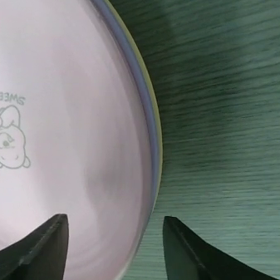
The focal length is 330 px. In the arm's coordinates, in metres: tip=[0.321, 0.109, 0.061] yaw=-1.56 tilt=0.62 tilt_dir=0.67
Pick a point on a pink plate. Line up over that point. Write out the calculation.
Pink plate: pixel (3, 125)
Spot straight below the gripper: (124, 210)
Offset right in the picture ≈ -0.081 m
Offset up in the picture ≈ 0.032 m
Picture right, in the arm's axes = (cos(yaw), sin(yaw)) = (cos(-1.56), sin(-1.56)) = (0.011, -1.000)
Picture up, in the arm's axes = (-sin(yaw), cos(yaw)) = (1.000, 0.011)
Move = offset right · picture right + offset up · picture up = -0.081 · (0.011, -1.000) + 0.032 · (1.000, 0.011) = (0.031, 0.081) m
New position = tip + move = (0.321, 0.109) + (0.031, 0.081) = (0.352, 0.190) m
Distance to move = √(0.031² + 0.081²) = 0.087 m
Lined up before moving (within 0.02 m)? 0.087 ≥ 0.02, so no
